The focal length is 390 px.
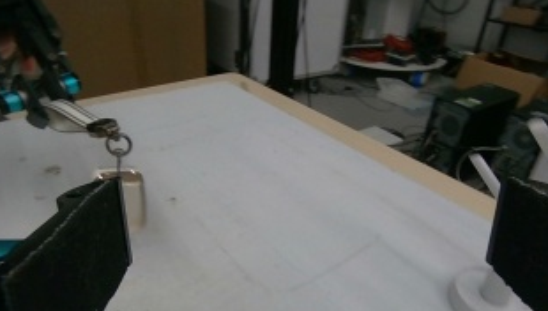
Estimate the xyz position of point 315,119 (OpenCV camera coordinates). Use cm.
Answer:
(6.9, -5.9, 64.4)

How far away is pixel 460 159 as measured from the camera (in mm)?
1627

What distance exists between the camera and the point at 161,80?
87.47 inches

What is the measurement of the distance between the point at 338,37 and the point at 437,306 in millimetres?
2754

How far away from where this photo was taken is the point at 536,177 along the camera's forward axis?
23.6 centimetres

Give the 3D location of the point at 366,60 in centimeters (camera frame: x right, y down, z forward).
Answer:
(72.2, -73.2, 304.5)

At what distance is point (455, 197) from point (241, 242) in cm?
26.5

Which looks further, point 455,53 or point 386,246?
point 455,53

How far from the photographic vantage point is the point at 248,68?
2.350 m

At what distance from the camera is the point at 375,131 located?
2090 mm

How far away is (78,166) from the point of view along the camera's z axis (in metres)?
0.443

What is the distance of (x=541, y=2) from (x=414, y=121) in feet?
4.734

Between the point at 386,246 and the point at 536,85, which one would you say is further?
the point at 536,85

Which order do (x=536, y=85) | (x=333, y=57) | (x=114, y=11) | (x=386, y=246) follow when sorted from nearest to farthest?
(x=386, y=246) → (x=114, y=11) → (x=536, y=85) → (x=333, y=57)

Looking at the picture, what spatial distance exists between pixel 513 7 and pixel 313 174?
9.690 feet

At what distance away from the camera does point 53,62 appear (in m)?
0.306

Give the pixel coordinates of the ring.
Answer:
[117,145]

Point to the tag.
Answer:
(129, 197)

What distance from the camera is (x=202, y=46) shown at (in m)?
2.295
